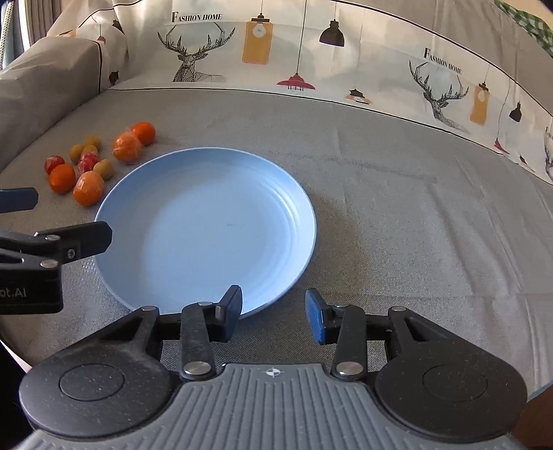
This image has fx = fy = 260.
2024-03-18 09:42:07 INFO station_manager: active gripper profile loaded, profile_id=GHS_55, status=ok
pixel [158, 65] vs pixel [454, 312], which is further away pixel [158, 65]
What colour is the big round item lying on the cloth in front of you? It is light blue.
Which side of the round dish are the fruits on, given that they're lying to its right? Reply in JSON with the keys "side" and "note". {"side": "left", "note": "The fruits are to the left of the round dish, not to its right."}
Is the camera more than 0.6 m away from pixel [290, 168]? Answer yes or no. No
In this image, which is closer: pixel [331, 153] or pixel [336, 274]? pixel [336, 274]
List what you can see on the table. A round plate-like dish, small fruits, a grey cloth and a patterned fabric strip
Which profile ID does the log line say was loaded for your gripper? GHS_55
